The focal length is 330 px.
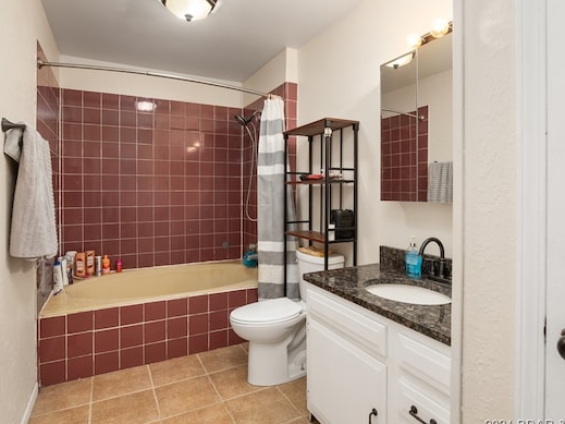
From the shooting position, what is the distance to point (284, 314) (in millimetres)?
2176

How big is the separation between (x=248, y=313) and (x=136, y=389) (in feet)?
2.81

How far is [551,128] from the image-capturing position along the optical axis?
0.57 meters

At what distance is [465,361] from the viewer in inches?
28.9

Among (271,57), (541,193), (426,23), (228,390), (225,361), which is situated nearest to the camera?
(541,193)

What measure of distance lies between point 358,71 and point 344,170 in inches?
26.0

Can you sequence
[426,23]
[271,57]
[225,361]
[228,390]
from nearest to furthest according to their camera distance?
[426,23] → [228,390] → [225,361] → [271,57]

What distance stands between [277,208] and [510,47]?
217 centimetres

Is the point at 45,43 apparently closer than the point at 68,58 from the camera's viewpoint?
Yes

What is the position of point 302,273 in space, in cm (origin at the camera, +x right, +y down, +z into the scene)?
(15, 45, 249)

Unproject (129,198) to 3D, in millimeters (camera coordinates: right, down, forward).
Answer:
(-1523, -133, 3364)

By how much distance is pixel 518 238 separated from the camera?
2.02 feet

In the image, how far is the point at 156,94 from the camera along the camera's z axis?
3.40 m

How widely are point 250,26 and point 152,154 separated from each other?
1643 mm

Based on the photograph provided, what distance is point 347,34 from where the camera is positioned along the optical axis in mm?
2266

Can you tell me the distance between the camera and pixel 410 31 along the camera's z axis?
1.78m

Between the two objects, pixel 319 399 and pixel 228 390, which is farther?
pixel 228 390

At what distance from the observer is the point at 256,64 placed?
325 centimetres

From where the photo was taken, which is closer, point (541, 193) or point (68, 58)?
point (541, 193)

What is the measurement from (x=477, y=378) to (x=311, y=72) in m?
2.49

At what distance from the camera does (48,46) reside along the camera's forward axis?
251cm

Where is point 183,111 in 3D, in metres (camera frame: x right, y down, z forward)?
(-1.04, -1.06, 3.52)

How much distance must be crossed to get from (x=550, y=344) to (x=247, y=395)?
189 centimetres
